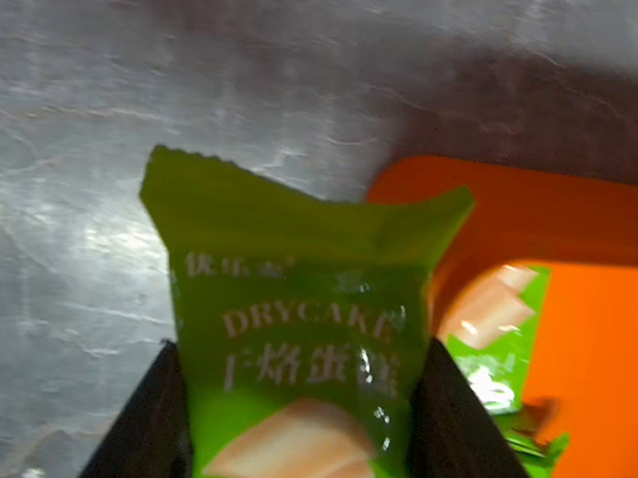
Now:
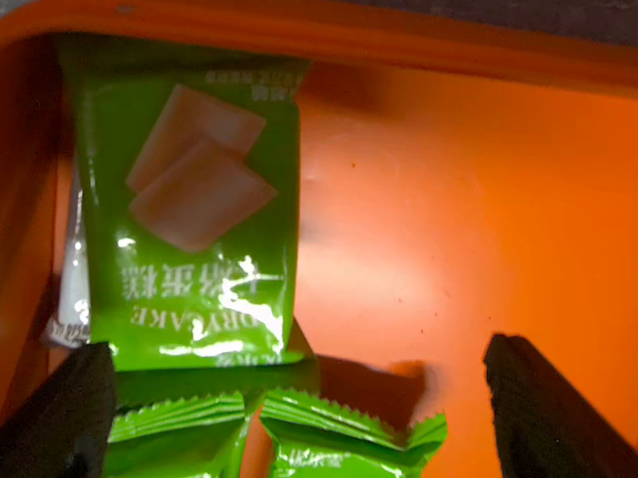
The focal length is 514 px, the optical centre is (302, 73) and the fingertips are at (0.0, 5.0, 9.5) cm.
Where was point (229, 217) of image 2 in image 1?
[506, 326]
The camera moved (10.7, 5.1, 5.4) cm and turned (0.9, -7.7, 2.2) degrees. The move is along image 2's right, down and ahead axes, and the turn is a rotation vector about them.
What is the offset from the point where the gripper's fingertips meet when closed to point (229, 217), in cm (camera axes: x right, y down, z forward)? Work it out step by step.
In image 1: (506, 326)
Lens distortion: small
Corrected for the turn = (506, 326) rotated by (-0.9, 7.7, -2.2) degrees = (604, 344)
Parallax in x = 604 - 229 = 375 px
Pixels from centre = 604 - 302 = 302 px
Depth = (focal length * move right - pixels from centre * move ahead) / parallax = (514 * 10.7 - 302 * 5.4) / 375 = (5499.8 - 1630.8) / 375 = 3869 / 375 = 10.3 cm
Right of the camera ≈ -1.5 cm
Down from the camera ≈ 2.7 cm
Offset = (right, down, depth) - fingertips = (-1.5, 2.7, 10.3) - (0.0, 5.0, 9.5) = (-1.5, -2.3, 0.8) cm
Is that point where the fingertips would close? no
